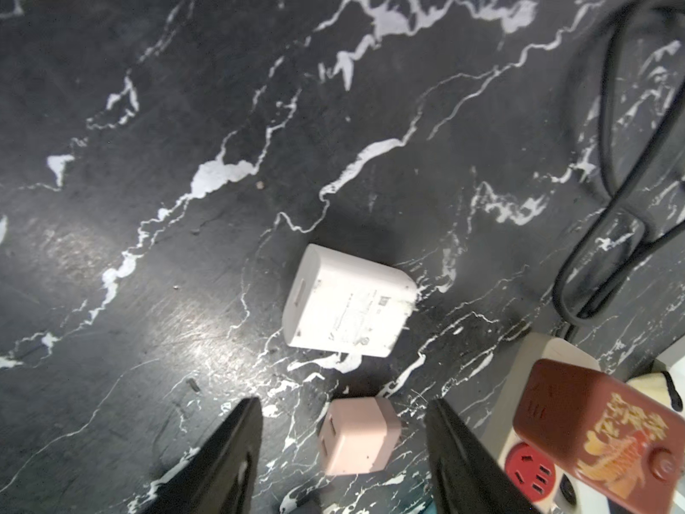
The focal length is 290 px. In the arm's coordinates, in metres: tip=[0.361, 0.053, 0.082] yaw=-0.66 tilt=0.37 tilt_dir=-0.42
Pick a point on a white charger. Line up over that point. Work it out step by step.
White charger: at (350, 304)
Going straight down, the gripper lands at: (310, 329)
Error right in the image ≈ 0.020 m
Error up in the image ≈ 0.009 m
Image right, in the arm's axes = (cos(yaw), sin(yaw)) = (cos(-0.66), sin(-0.66)) = (0.790, -0.613)
Image up, in the arm's axes = (-sin(yaw), cos(yaw)) = (0.613, 0.790)
Move = error right * image right + error up * image up = 0.020 * (0.790, -0.613) + 0.009 * (0.613, 0.790) = (0.021, -0.005) m
New position = tip + move = (0.361, 0.053) + (0.021, -0.005) = (0.382, 0.048) m
Distance to move = sqrt(0.021^2 + (-0.005)^2) = 0.022 m
Lined up before the move (within 0.02 m)? 0.022 >= 0.02, so no
